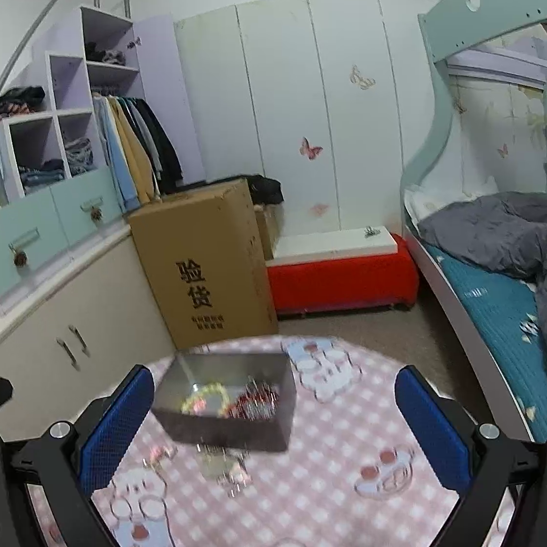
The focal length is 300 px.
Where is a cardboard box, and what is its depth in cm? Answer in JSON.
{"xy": [267, 216], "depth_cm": 148.3}
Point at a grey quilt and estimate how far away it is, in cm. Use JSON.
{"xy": [512, 238], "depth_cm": 87.3}
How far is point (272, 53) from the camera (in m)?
1.262
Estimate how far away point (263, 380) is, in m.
0.354
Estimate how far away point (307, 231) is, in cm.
175.8
